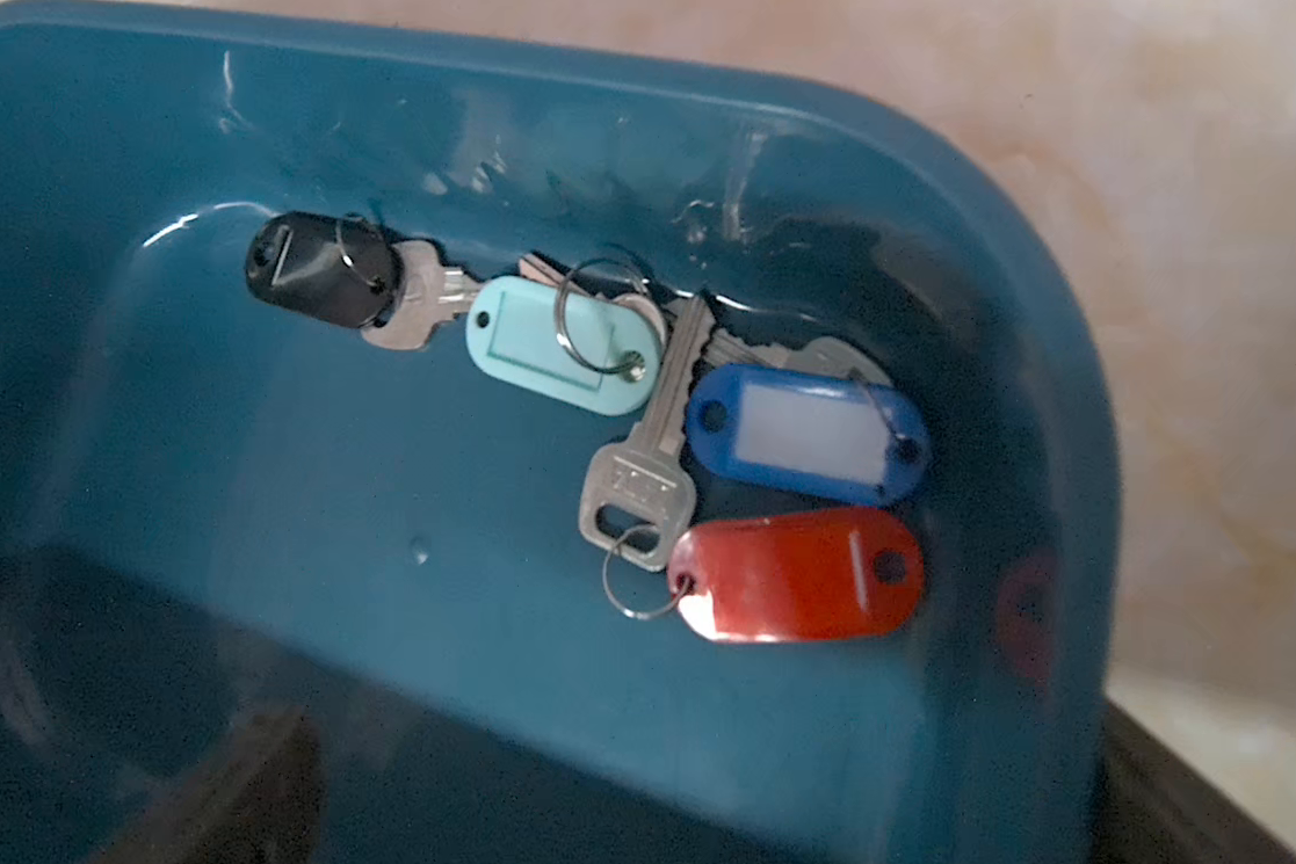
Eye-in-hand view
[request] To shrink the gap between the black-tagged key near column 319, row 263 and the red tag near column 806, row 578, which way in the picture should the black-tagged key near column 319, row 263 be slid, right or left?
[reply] Right.
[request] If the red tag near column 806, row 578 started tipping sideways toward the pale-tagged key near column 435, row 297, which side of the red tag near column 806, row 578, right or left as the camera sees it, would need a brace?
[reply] Left.
